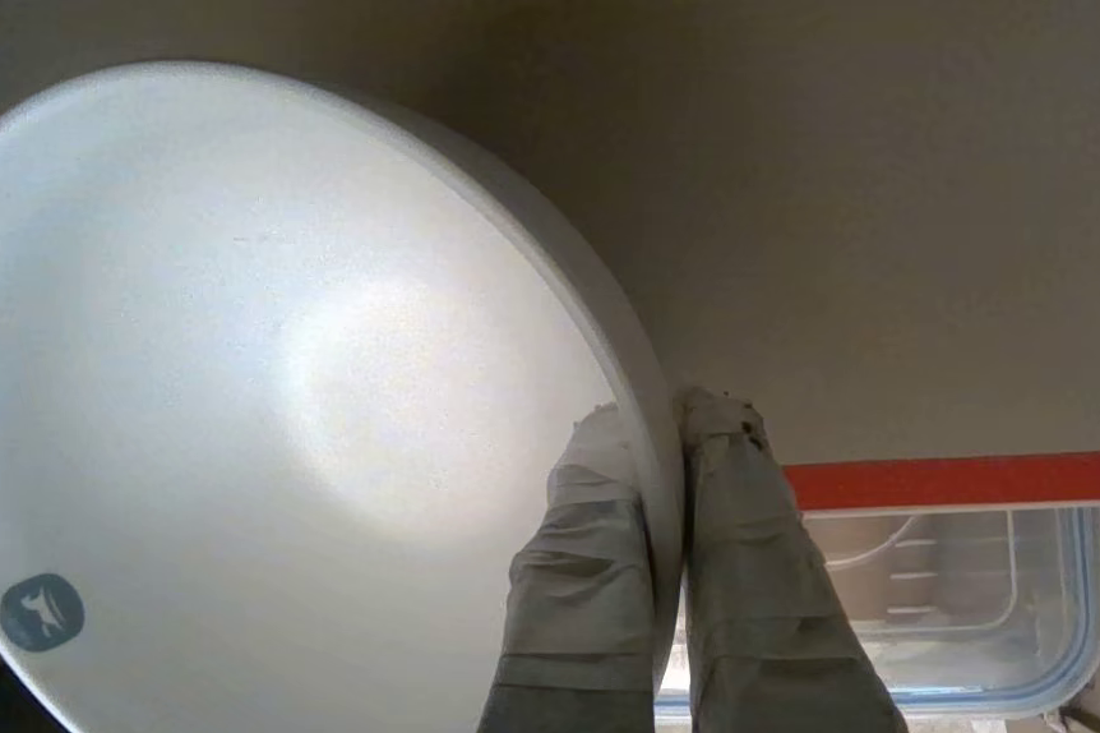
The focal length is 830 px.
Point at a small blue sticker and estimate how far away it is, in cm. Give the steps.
Pixel: (42, 613)
Opposite edges: (28, 579), (55, 648)
Span in the image = √((55 − 28)² + (648 − 579)²) = 74 px
Physical span ≈ 1.2 cm
Depth = focal length × physical span / span in the image = 830 × 1.2 / 74 = 13.5 cm
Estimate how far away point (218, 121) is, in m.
0.12
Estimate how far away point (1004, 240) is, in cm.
17.0
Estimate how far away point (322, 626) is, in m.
0.16
